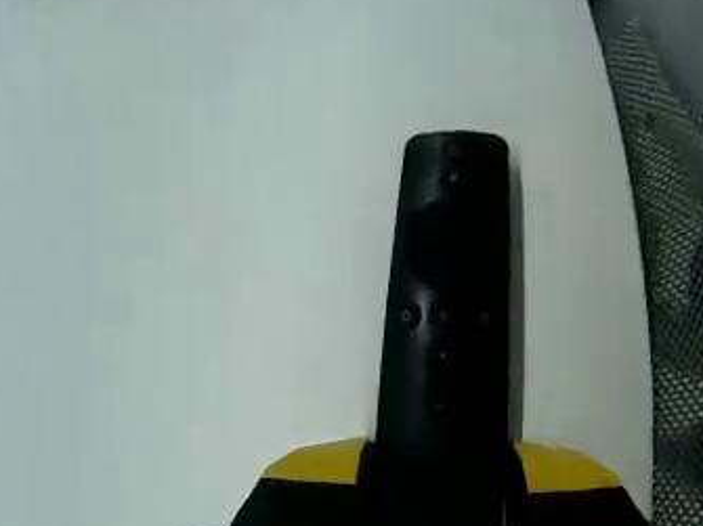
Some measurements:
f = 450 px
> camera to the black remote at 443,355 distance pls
11.8 cm
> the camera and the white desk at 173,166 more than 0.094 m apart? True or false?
true
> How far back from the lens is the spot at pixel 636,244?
13.6 cm
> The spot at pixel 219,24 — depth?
23.2 cm
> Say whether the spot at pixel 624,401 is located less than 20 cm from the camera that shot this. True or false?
true
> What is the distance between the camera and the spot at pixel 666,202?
14.3 cm
